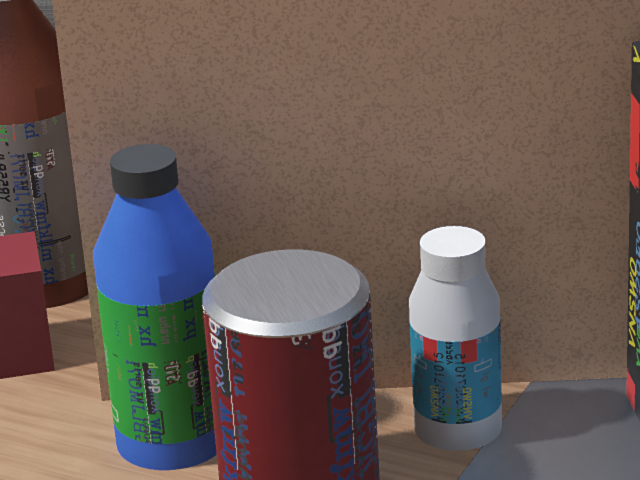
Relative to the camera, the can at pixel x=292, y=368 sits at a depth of 89 centimeters.
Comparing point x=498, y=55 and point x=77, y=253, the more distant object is point x=77, y=253.
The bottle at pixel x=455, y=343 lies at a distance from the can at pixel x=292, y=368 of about 10 centimeters.
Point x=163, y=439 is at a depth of 98 centimeters.
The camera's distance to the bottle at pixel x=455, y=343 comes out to 96 centimeters.
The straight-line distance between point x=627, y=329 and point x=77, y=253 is 30 centimeters.
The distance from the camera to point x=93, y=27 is 95 centimeters.
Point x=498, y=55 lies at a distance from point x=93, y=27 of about 19 centimeters.
